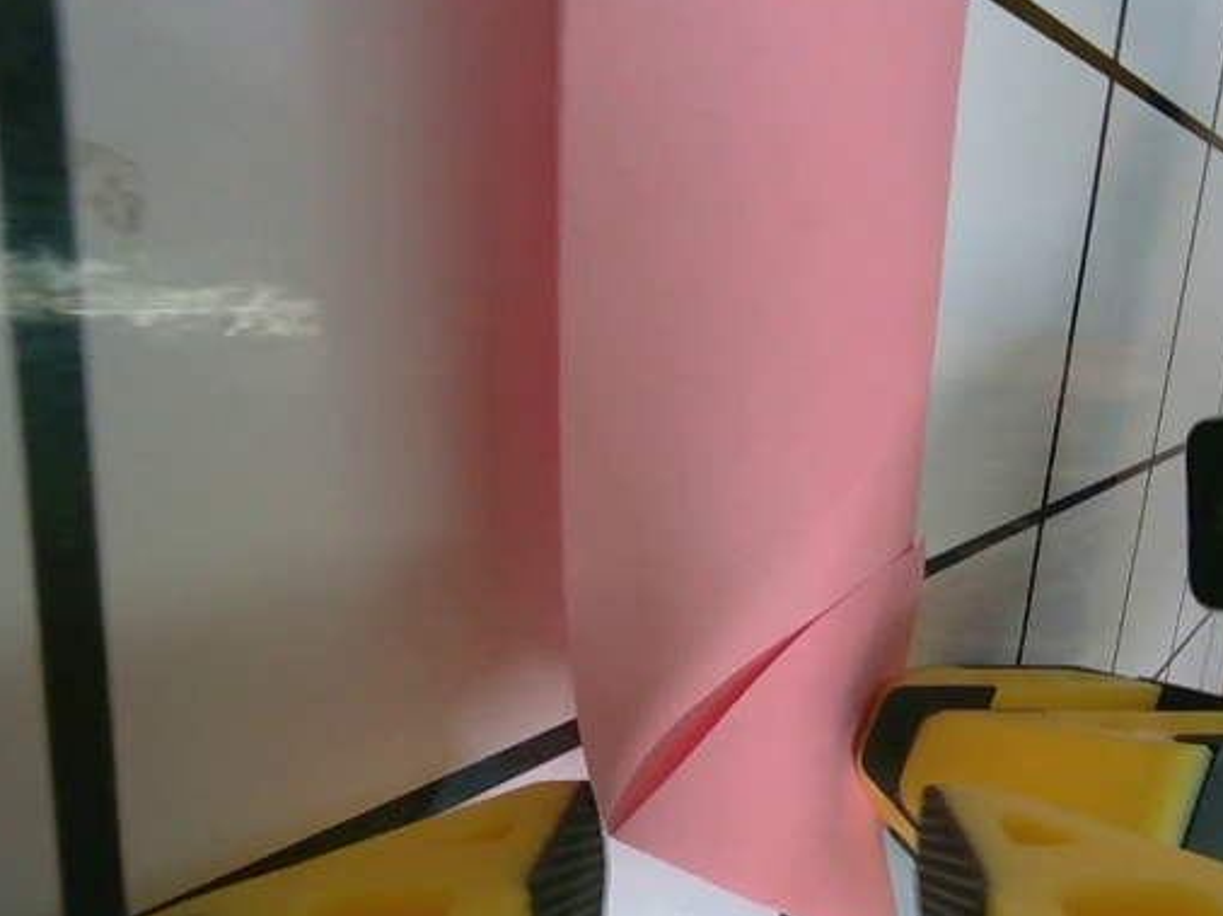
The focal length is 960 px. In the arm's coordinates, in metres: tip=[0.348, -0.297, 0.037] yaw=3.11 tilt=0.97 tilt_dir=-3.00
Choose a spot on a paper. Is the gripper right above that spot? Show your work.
Paper: pixel (764, 42)
Spot straight below the gripper: (573, 738)
Error right in the picture ≈ 0.035 m
Error up in the picture ≈ 0.075 m
Picture right, in the arm's axes = (cos(yaw), sin(yaw)) = (cos(3.11), sin(3.11)) = (-1.000, 0.032)
Picture up, in the arm's axes = (-sin(yaw), cos(yaw)) = (-0.032, -1.000)
Move = error right × picture right + error up × picture up = 0.035 × (-1.000, 0.032) + 0.075 × (-0.032, -1.000) = (-0.037, -0.074) m
Goal = tip + move = (0.348, -0.297) + (-0.037, -0.074) = (0.311, -0.371) m
Distance to move = √((-0.037)² + (-0.074)²) = 0.083 m
Lined up (within 0.02 m)? 0.083 ≥ 0.02, so no
